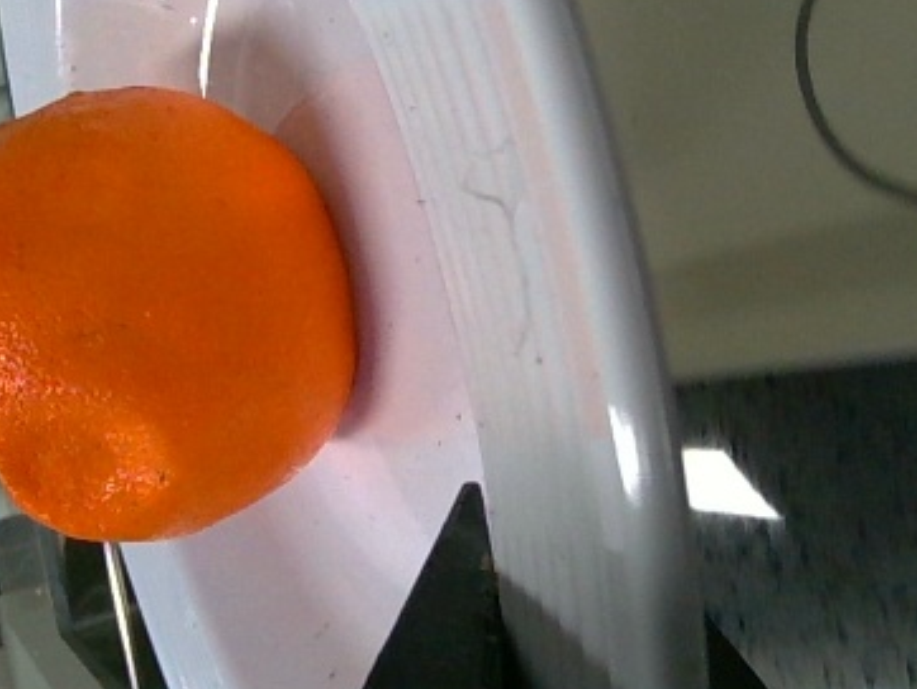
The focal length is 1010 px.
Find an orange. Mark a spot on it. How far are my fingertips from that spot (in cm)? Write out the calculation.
Where the fingertips would meet: pixel (501, 509), depth ≈ 10.0 cm
Orange: pixel (143, 264), depth ≈ 13.8 cm
Ahead = object depth − fingertip depth = 13.8 − 10.0 = 3.8 cm
Right of the fingertips ≈ -4.6 cm
Down from the fingertips ≈ -2.5 cm
Distance = √(ahead² + right² + down²) = √(3.8² + (-4.6)² + (-2.5)²) = 6.5 cm
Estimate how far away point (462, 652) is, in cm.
7.5
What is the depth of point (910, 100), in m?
0.14
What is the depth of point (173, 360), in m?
0.14
